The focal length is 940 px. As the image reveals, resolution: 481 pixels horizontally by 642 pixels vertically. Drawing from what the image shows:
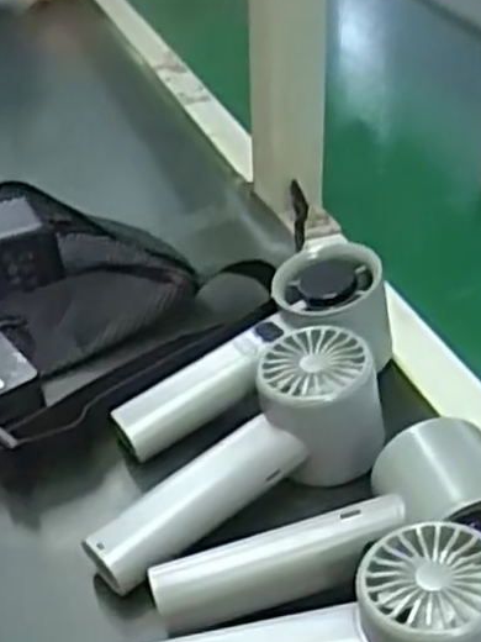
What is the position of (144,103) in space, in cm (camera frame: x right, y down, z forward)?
(-8.6, -19.3, 88.5)

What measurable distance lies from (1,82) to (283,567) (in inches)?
31.58

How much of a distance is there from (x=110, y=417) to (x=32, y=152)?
0.521m

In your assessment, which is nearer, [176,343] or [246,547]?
[246,547]

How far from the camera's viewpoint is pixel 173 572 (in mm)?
370

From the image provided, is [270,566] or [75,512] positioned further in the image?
[75,512]

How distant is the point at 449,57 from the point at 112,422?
0.787 m

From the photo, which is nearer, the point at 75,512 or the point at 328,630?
the point at 328,630

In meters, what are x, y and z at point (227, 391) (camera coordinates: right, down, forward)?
(-0.007, 0.036, 0.471)

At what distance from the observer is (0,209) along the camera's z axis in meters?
0.598

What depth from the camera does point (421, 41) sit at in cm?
111.3

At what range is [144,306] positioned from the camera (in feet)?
1.868

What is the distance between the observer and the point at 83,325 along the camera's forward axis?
56.8 cm

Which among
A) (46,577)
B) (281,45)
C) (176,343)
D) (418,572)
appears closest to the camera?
(418,572)

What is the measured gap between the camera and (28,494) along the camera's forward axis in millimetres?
458

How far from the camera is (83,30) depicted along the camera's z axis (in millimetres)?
1080

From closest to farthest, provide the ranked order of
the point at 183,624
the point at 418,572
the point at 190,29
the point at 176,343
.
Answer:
the point at 418,572, the point at 183,624, the point at 176,343, the point at 190,29

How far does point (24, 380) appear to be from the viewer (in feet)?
1.625

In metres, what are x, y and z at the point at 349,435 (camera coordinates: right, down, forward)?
(0.051, 0.053, 0.432)

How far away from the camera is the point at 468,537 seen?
0.333 m

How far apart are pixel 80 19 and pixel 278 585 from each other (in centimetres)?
88.0

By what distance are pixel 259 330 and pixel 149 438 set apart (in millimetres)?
82

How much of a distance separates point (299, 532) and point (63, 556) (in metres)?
0.125
